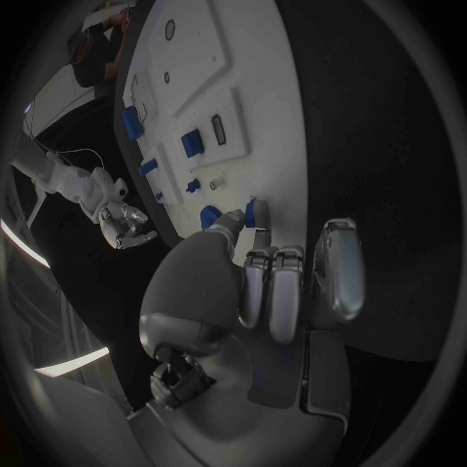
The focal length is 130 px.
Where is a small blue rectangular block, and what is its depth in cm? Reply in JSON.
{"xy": [192, 141], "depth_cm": 12.8}
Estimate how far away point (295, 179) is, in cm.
10.5
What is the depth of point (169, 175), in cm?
22.9
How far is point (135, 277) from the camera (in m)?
0.690
